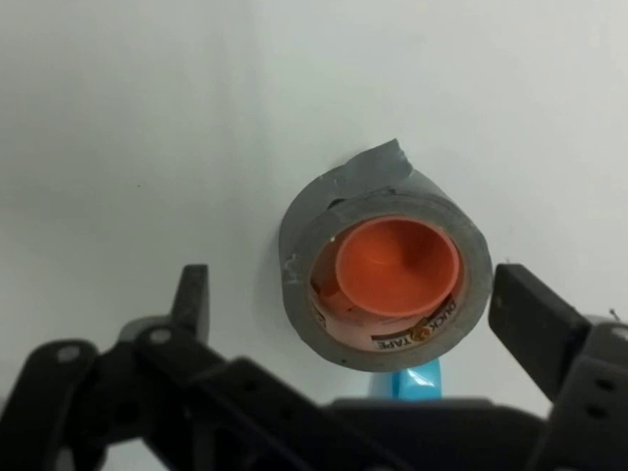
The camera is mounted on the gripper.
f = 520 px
Question: For a two-finger grasp, how wide is the tape roll at (373, 336)?
Answer: 9.9 centimeters

